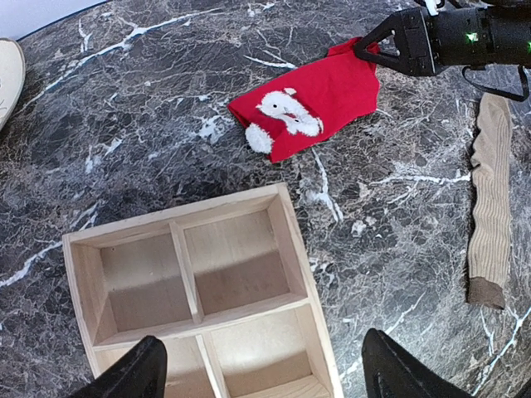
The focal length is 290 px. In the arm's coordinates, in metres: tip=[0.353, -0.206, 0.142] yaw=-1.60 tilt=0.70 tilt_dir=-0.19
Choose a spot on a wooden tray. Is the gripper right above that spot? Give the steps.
Wooden tray: pixel (209, 277)
Going straight down, the gripper lands at: (246, 318)
Gap right in the image ~ -0.026 m
Gap up in the image ~ 0.026 m
Image right, in the arm's axes = (cos(yaw), sin(yaw)) = (cos(-1.60), sin(-1.60)) = (-0.029, -1.000)
Image up, in the arm's axes = (-sin(yaw), cos(yaw)) = (1.000, -0.029)
Move = gap right * image right + gap up * image up = -0.026 * (-0.029, -1.000) + 0.026 * (1.000, -0.029) = (0.027, 0.025) m
New position = tip + move = (0.353, -0.206) + (0.027, 0.025) = (0.380, -0.181) m
Length of the move = sqrt(0.027**2 + 0.025**2) = 0.037 m
Lined up (within 0.02 m)? 0.037 >= 0.02, so no
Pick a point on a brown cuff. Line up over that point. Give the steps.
Brown cuff: pixel (484, 292)
Going straight down, the gripper lands at: (246, 318)
Gap right in the image ~ 0.262 m
Gap up in the image ~ -0.014 m (measured in the arm's xy plane; from this camera angle, the point appears above the landing spot)
Image right, in the arm's axes = (cos(yaw), sin(yaw)) = (cos(-1.60), sin(-1.60)) = (-0.029, -1.000)
Image up, in the arm's axes = (-sin(yaw), cos(yaw)) = (1.000, -0.029)
Move = gap right * image right + gap up * image up = 0.262 * (-0.029, -1.000) + (-0.014) * (1.000, -0.029) = (-0.022, -0.262) m
New position = tip + move = (0.353, -0.206) + (-0.022, -0.262) = (0.331, -0.468) m
Length of the move = sqrt((-0.022)**2 + (-0.262)**2) = 0.263 m
Lined up already (within 0.02 m)? 0.263 >= 0.02, so no
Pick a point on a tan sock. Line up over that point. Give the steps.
Tan sock: pixel (489, 246)
Going straight down, the gripper lands at: (246, 318)
Gap right in the image ~ 0.289 m
Gap up in the image ~ 0.036 m
Image right, in the arm's axes = (cos(yaw), sin(yaw)) = (cos(-1.60), sin(-1.60)) = (-0.029, -1.000)
Image up, in the arm's axes = (-sin(yaw), cos(yaw)) = (1.000, -0.029)
Move = gap right * image right + gap up * image up = 0.289 * (-0.029, -1.000) + 0.036 * (1.000, -0.029) = (0.028, -0.290) m
New position = tip + move = (0.353, -0.206) + (0.028, -0.290) = (0.381, -0.496) m
Length of the move = sqrt(0.028**2 + (-0.290)**2) = 0.291 m
Lined up already (within 0.02 m)? 0.291 >= 0.02, so no
